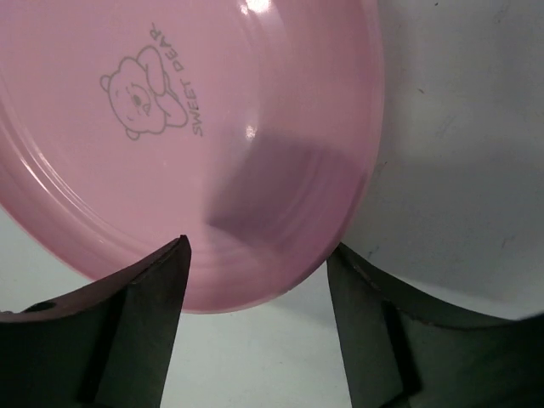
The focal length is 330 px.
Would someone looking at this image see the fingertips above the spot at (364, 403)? yes
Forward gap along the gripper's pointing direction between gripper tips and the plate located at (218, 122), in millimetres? 36
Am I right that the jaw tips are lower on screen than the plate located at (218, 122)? yes
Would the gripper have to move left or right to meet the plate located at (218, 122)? left
